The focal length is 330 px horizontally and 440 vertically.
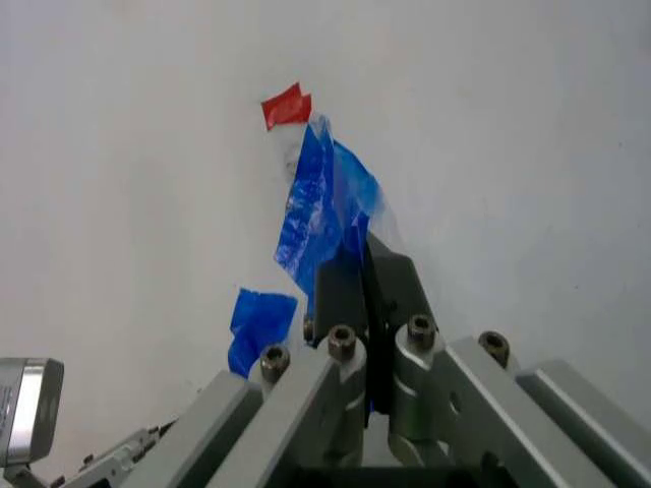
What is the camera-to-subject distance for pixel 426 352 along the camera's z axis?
3.64 inches

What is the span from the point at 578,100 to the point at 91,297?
68.1 centimetres

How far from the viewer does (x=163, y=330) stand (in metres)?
0.500

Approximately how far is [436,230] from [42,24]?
0.596 metres

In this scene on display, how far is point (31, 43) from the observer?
49.8 cm

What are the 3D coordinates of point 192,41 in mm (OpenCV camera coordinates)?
(-157, -187, 400)

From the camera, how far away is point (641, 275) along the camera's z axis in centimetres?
27.3

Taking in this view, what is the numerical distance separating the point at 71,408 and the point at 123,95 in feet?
1.552

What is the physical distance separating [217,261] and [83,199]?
25.7cm

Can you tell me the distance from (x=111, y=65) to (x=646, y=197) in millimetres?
605

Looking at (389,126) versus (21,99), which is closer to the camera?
(389,126)

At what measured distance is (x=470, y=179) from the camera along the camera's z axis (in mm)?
312

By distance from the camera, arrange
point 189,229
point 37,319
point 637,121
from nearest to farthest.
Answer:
point 637,121
point 189,229
point 37,319

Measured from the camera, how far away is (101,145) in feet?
1.585

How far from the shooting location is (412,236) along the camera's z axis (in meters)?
0.341

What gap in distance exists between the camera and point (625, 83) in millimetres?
258

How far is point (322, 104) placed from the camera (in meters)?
0.355

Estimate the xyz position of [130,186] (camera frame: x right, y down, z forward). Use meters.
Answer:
(-0.277, -0.065, 0.477)

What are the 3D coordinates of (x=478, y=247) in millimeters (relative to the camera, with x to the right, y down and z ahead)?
(152, 1, 318)

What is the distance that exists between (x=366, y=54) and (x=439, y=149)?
102mm

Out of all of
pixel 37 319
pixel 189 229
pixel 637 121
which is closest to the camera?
pixel 637 121

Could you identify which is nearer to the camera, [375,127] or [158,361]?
[375,127]
